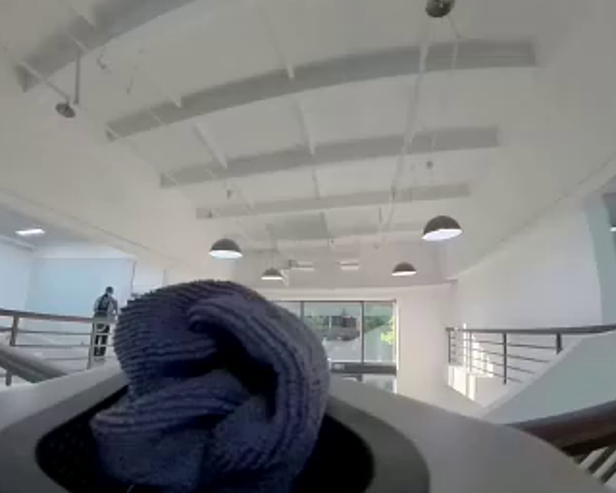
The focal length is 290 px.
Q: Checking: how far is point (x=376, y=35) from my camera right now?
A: roughly 8 ft
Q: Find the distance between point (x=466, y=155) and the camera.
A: roughly 14 ft
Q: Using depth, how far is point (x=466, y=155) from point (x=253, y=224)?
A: roughly 13 ft
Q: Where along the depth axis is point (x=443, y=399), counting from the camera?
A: roughly 20 ft
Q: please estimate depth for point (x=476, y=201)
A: roughly 16 ft
